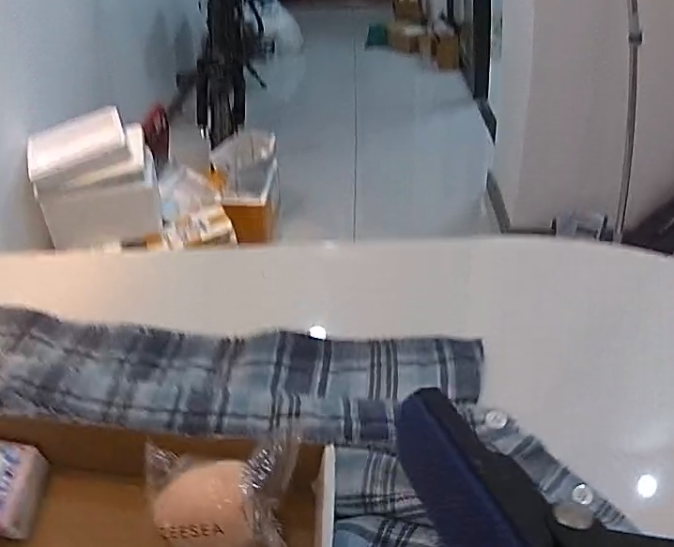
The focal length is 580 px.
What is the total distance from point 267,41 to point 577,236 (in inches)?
71.86

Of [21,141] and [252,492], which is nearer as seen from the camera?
[252,492]

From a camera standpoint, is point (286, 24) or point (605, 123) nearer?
point (605, 123)

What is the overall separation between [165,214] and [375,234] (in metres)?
0.620

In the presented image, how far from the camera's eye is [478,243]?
0.442 metres

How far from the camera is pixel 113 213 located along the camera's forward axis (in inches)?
52.50

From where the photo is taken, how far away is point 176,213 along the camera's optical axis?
59.19 inches

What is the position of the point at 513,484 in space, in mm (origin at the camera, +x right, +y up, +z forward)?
(30, -33, 86)

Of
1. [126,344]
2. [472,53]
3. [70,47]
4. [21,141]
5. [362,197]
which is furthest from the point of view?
[472,53]

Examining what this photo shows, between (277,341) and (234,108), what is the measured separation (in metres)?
1.590

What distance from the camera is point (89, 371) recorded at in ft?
1.102

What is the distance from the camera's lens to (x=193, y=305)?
0.393 metres

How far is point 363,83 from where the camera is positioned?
261.1 cm

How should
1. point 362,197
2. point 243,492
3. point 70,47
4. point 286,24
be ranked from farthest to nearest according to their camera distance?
point 286,24
point 362,197
point 70,47
point 243,492

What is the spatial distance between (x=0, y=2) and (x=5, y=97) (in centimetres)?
24.2

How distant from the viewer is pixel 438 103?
241.6 centimetres

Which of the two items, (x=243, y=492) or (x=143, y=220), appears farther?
(x=143, y=220)

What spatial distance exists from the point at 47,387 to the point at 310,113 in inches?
86.48

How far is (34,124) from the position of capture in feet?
4.273

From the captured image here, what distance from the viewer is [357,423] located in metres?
0.309

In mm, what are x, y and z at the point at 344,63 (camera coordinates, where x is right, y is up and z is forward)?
(77, 1061, 2831)

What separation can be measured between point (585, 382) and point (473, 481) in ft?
0.937

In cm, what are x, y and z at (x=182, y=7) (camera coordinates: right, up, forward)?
(-69.0, 128.4, 249.1)
